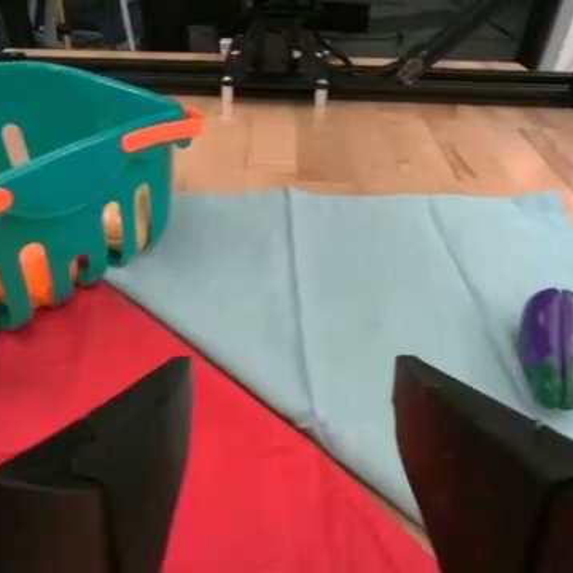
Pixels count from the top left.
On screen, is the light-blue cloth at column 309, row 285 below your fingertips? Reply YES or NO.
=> NO.
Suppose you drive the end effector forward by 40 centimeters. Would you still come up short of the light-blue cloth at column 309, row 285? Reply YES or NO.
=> NO.
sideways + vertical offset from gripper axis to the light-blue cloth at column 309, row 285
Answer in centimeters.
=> You'd move 2.7 centimeters right and 5.2 centimeters down.
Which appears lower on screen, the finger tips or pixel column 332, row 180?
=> In the picture, the finger tips appear lower than pixel column 332, row 180.
